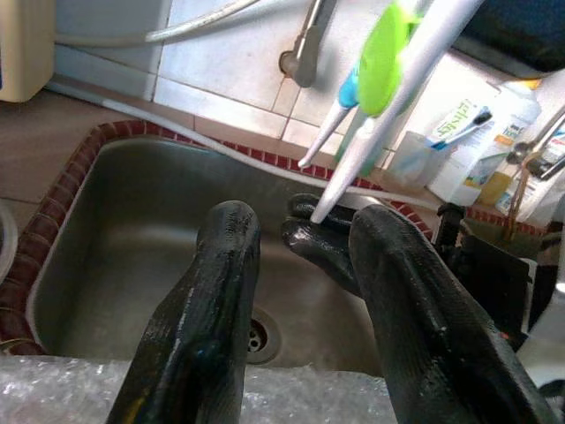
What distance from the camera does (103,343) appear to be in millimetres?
337

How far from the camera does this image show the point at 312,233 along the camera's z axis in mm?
166

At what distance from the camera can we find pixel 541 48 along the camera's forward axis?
1.543 ft

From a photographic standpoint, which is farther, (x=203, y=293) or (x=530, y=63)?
(x=530, y=63)

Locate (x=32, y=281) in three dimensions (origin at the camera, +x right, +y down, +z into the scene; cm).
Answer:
(-14.6, 4.0, 20.3)

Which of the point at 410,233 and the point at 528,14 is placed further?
the point at 528,14

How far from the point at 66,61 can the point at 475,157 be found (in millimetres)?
591

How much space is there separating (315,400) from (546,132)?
684 millimetres

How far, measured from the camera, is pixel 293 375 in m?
0.180

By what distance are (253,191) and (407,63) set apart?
397 millimetres

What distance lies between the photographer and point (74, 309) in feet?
1.075

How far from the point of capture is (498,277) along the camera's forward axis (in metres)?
0.191

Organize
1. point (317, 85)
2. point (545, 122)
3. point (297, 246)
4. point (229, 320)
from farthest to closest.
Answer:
point (545, 122)
point (317, 85)
point (297, 246)
point (229, 320)

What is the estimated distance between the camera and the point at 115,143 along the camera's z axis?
372 millimetres

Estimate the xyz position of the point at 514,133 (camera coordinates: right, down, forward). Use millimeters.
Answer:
(353, -120, 545)

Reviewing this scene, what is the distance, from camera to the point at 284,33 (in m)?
0.470

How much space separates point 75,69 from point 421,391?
0.508 metres

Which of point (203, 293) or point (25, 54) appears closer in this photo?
point (203, 293)

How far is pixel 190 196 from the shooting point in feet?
1.520

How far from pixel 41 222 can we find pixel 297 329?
336mm

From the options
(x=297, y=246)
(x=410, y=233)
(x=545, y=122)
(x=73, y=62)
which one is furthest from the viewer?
(x=545, y=122)

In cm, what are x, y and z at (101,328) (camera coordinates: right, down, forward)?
(-18.0, 11.4, 34.6)

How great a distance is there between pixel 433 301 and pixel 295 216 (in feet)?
0.381
